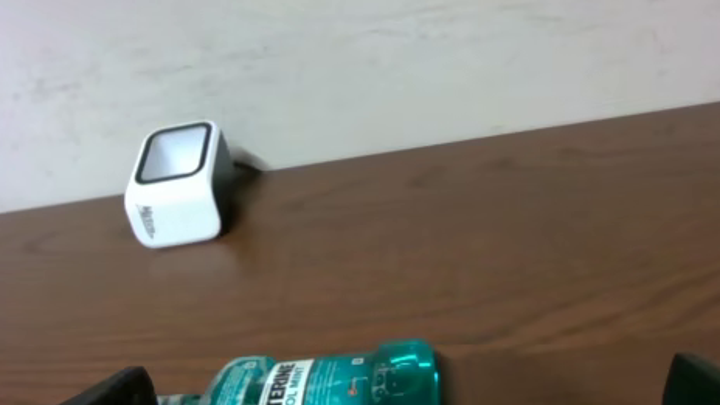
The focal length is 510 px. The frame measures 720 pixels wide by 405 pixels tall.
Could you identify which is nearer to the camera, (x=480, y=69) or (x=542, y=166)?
(x=542, y=166)

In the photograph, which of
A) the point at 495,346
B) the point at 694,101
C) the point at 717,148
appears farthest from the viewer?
the point at 694,101

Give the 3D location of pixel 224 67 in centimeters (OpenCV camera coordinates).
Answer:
(-14.8, -14.8, 57.4)

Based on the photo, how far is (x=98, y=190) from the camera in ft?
2.179

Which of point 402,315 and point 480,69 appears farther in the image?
point 480,69

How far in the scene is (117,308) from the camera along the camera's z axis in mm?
442

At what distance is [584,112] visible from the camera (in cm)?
56.3

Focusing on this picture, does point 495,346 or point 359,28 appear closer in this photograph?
point 495,346

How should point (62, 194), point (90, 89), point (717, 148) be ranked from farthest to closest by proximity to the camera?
point (62, 194) > point (90, 89) > point (717, 148)

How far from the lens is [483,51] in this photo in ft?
1.776

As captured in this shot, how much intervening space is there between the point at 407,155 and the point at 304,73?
14.6 centimetres

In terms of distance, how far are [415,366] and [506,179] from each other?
28.3cm

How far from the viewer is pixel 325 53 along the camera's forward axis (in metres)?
0.557

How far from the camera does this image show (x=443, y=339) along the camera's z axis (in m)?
0.327

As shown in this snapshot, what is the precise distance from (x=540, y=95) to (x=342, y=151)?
23.8 cm

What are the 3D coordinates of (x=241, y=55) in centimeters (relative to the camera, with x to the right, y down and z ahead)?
(-12.8, -16.0, 56.6)

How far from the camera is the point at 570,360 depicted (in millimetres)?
287

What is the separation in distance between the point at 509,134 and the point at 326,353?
1.188 ft

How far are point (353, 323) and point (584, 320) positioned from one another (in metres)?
0.157

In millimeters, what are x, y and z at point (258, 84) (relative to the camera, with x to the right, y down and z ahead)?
(-112, -131, 580)

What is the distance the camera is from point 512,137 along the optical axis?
0.577 m

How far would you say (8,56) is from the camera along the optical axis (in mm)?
590

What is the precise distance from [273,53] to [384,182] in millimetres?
184
